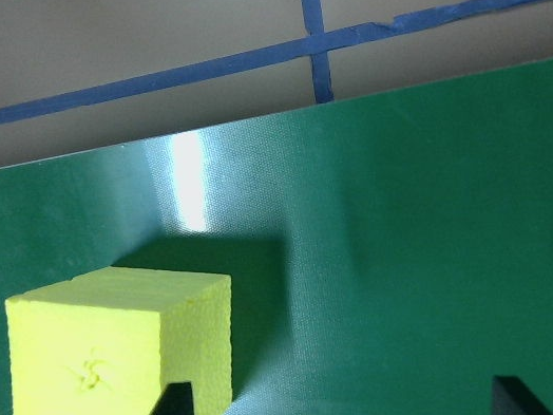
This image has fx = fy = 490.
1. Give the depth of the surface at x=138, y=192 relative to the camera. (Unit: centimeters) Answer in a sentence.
The z-distance from the camera to the surface at x=138, y=192 is 22.9 cm.
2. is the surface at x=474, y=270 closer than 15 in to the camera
Yep.
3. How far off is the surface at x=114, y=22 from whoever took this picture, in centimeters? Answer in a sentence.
The surface at x=114, y=22 sits 29.9 cm from the camera.
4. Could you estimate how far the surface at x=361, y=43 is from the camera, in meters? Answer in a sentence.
The surface at x=361, y=43 appears at a camera distance of 0.258 m.
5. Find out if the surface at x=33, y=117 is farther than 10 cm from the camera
Yep.
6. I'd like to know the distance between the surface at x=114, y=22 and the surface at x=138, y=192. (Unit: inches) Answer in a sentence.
The actual distance between the surface at x=114, y=22 and the surface at x=138, y=192 is close to 5.1 in.
